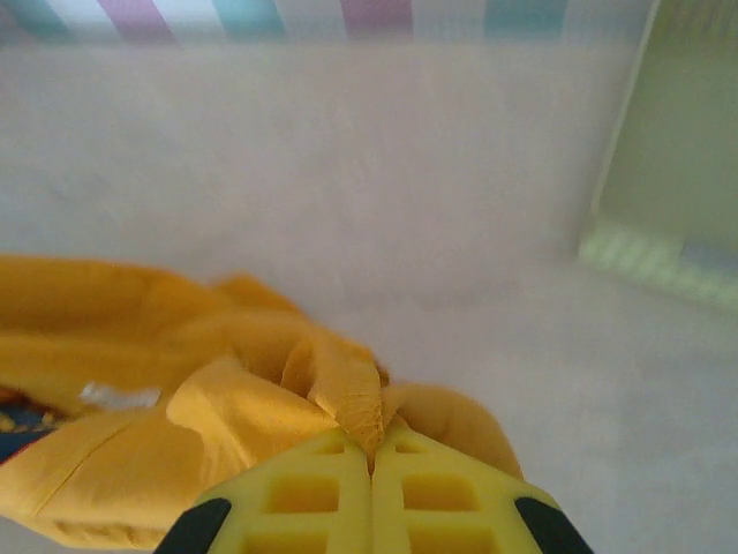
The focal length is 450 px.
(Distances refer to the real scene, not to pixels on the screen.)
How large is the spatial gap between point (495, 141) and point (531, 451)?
299 mm

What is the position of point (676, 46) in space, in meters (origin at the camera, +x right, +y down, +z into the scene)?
(0.317, -0.235, 0.454)

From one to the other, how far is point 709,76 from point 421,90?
28.5cm

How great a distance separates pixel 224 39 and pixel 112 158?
0.215m

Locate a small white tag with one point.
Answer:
(117, 396)

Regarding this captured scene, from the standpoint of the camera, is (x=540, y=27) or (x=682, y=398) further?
(x=540, y=27)

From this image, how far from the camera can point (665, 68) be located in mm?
456

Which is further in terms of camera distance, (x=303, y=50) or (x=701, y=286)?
(x=303, y=50)

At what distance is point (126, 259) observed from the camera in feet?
1.584

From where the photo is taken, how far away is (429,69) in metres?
0.516

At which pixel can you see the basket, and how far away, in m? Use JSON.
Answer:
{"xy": [680, 173], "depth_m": 0.415}

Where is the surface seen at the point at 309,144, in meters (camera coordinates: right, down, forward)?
(-0.060, -0.149, 0.503)

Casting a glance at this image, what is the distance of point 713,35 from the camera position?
441 millimetres

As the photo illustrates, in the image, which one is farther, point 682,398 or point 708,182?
point 708,182

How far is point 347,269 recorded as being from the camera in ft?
1.430

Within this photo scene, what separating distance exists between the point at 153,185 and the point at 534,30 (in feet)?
1.561

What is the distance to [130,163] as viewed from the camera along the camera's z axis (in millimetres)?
538

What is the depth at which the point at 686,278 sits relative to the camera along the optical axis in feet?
1.163

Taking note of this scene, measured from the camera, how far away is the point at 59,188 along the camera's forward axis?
1.776 feet

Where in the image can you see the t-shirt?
(128, 439)
